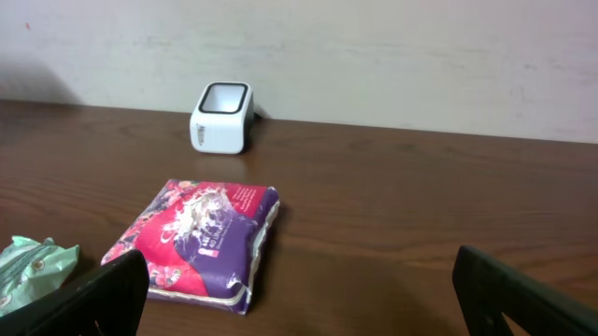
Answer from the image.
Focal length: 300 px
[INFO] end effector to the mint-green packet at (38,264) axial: 0.13 m
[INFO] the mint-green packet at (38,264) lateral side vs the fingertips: left
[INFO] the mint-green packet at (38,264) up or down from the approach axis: down
